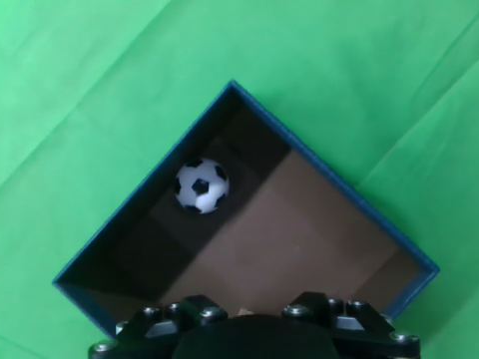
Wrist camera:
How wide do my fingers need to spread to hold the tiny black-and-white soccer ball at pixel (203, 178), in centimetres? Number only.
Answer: 3.3
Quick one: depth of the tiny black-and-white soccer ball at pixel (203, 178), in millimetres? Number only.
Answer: 268
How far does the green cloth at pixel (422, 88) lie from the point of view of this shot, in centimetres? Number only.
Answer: 30.5
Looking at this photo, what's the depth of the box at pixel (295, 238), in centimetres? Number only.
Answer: 30.6
